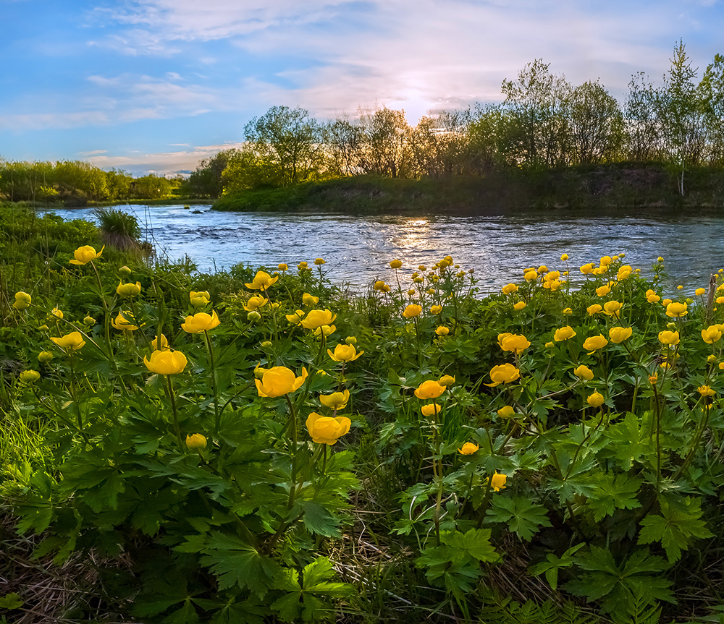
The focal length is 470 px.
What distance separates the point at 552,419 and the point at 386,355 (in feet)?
2.91

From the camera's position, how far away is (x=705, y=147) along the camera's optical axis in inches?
953

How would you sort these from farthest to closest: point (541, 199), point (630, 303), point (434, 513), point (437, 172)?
point (437, 172), point (541, 199), point (630, 303), point (434, 513)

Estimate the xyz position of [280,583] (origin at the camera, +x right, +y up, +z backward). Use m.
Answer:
(-0.18, -0.59, -1.01)

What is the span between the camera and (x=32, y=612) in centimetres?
127

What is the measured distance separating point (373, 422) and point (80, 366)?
4.65ft

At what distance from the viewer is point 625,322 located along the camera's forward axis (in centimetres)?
264

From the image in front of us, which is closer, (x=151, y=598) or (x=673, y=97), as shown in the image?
(x=151, y=598)

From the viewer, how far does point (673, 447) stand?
52.2 inches

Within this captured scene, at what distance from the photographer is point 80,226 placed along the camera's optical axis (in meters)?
8.12

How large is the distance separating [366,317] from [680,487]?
8.46ft

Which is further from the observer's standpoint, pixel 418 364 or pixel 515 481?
pixel 418 364

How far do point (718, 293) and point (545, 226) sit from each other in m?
10.1

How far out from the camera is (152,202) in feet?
116

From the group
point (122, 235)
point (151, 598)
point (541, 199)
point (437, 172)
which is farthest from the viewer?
point (437, 172)

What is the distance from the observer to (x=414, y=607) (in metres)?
1.25

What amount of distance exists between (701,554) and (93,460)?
170cm

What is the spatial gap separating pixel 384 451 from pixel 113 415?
1.10 metres

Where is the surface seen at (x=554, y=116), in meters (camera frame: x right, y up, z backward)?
(10.99, 11.17, -26.66)

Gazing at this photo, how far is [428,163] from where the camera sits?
2914 centimetres

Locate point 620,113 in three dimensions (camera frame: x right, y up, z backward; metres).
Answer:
(14.45, 11.07, -26.12)

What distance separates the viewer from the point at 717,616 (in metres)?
1.17

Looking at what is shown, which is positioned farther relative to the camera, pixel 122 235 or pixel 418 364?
pixel 122 235
